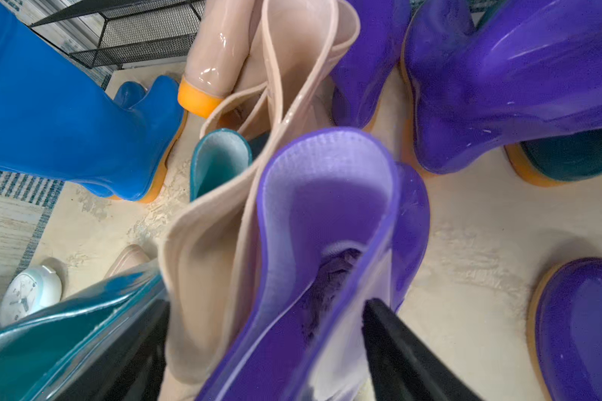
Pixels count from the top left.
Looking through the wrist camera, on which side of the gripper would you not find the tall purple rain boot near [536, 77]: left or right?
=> Left.
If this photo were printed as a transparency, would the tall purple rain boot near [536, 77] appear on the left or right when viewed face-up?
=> Right.
